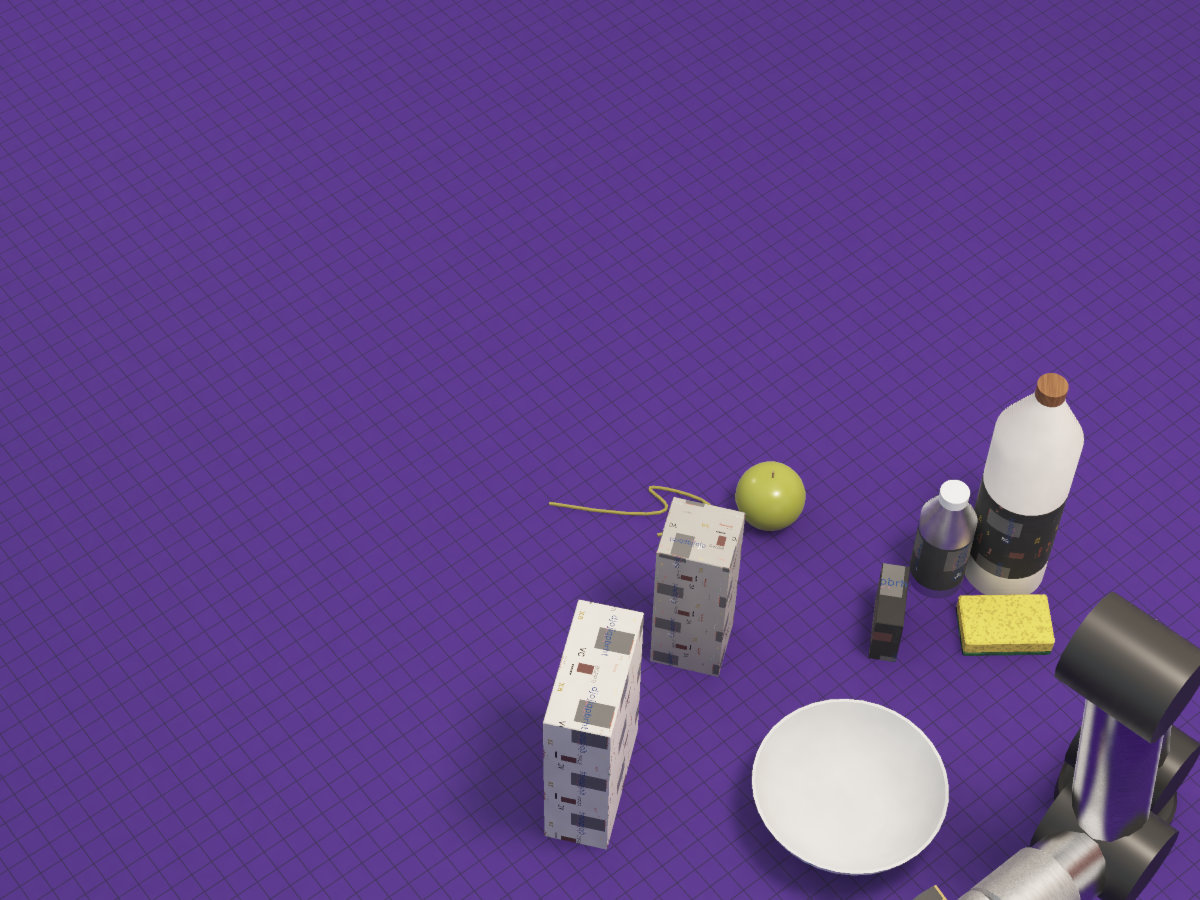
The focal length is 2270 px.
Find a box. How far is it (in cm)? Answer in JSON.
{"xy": [592, 723], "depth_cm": 205.8}
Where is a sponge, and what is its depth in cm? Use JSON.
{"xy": [1004, 625], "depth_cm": 236.0}
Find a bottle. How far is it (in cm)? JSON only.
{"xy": [943, 542], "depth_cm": 232.8}
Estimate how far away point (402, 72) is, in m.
2.88
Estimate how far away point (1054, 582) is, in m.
2.42
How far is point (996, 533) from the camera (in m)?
2.33
